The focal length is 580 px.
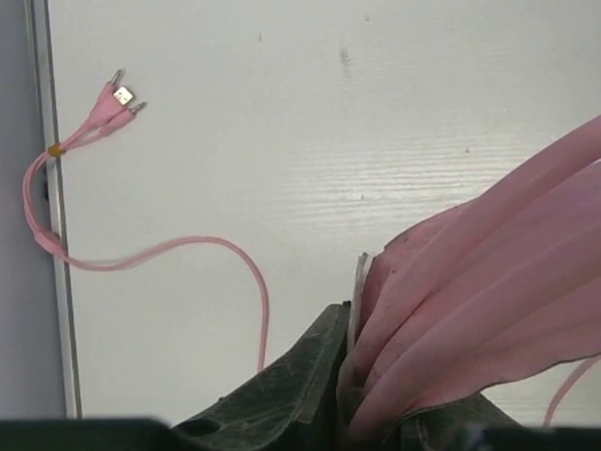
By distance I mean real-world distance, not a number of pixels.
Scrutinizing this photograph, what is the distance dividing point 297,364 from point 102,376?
0.489m

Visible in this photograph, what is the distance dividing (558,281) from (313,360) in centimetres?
4.6

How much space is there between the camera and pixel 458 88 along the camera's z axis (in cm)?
44.5

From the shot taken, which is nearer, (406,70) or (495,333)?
(495,333)

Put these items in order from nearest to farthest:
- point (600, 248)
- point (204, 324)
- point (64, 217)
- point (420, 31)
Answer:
point (600, 248) < point (420, 31) < point (204, 324) < point (64, 217)

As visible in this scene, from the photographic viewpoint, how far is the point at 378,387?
9.0 cm

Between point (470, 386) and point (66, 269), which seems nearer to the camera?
point (470, 386)

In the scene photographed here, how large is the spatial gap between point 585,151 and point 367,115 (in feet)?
1.290

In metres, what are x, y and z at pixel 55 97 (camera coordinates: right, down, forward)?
(-0.213, -0.113, 0.559)

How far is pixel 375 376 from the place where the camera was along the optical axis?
92 millimetres

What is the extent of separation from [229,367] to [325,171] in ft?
0.610

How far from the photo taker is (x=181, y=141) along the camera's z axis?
0.519m

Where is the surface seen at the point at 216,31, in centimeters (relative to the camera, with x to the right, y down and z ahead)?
(-6.8, -16.1, 50.8)

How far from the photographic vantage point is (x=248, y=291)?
50.1 cm

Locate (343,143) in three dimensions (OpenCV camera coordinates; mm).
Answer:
(36, -66, 475)

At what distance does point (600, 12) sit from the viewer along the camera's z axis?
0.411m

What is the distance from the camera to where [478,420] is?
0.241 ft

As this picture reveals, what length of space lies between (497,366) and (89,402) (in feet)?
1.756

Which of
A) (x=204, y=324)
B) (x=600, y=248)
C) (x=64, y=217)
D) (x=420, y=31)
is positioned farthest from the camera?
(x=64, y=217)

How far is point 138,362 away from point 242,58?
0.278 meters

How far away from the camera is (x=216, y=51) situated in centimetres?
50.9

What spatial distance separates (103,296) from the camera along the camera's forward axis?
54.5 cm

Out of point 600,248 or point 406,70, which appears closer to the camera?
point 600,248
